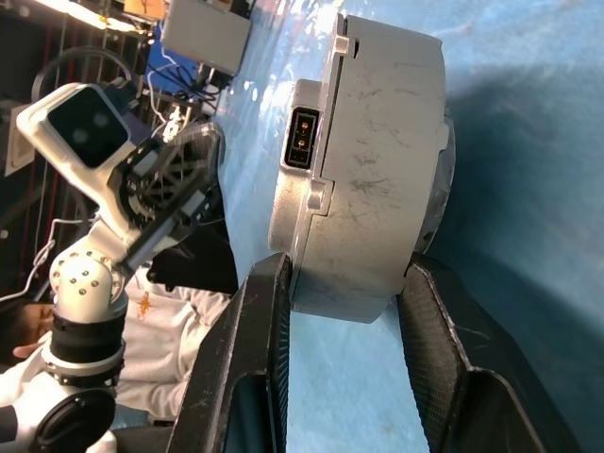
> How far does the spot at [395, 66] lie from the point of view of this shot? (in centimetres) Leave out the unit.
8.8
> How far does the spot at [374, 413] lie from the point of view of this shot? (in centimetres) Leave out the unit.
13.6
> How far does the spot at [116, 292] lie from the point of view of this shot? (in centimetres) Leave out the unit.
30.3
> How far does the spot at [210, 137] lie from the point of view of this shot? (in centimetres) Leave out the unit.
20.3
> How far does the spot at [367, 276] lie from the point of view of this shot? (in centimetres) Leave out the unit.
8.9
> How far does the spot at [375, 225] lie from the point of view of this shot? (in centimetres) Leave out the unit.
8.4
